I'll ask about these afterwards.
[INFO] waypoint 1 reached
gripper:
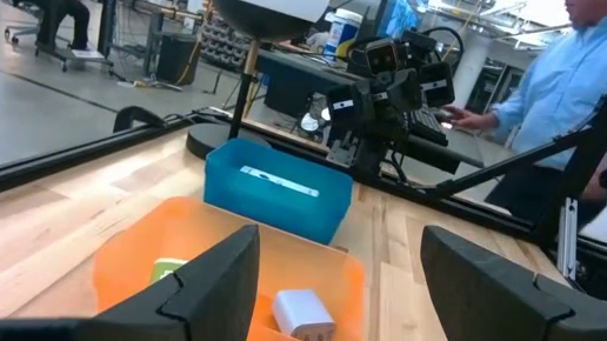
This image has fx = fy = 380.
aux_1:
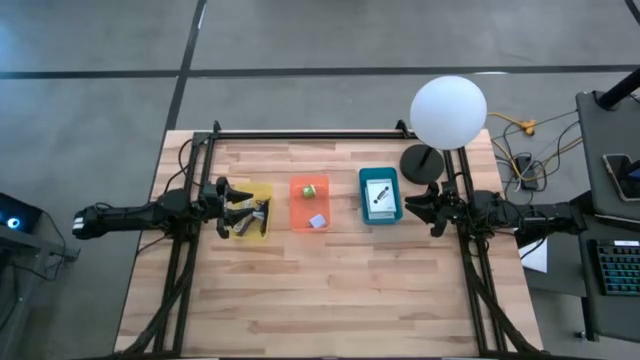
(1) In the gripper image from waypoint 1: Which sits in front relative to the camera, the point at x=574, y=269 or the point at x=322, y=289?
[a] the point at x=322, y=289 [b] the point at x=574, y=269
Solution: [a]
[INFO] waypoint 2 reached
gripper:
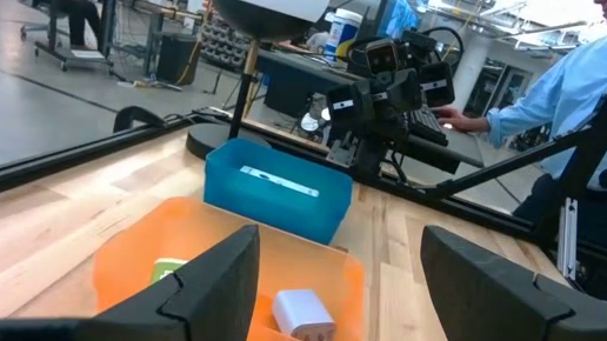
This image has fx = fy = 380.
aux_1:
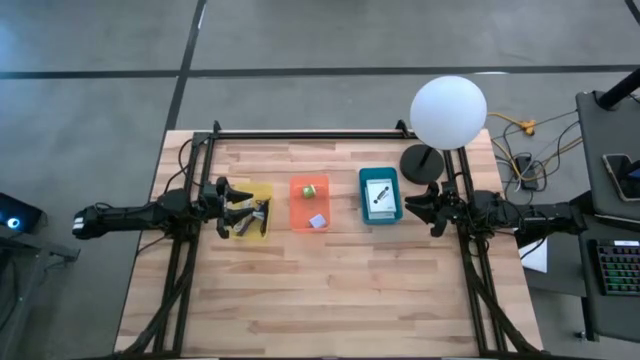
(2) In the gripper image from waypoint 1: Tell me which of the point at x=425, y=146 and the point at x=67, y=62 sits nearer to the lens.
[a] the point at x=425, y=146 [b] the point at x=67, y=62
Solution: [a]
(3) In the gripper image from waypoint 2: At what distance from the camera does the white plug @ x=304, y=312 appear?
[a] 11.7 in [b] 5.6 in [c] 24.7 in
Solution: [a]
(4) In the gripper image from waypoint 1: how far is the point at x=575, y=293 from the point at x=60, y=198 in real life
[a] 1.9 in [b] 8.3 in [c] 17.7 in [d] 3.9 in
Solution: [c]
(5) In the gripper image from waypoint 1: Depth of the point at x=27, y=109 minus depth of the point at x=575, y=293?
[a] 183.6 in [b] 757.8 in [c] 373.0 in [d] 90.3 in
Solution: [d]
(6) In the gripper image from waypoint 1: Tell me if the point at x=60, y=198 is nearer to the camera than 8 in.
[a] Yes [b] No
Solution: [b]
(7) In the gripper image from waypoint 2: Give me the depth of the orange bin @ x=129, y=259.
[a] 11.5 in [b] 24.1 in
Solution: [a]
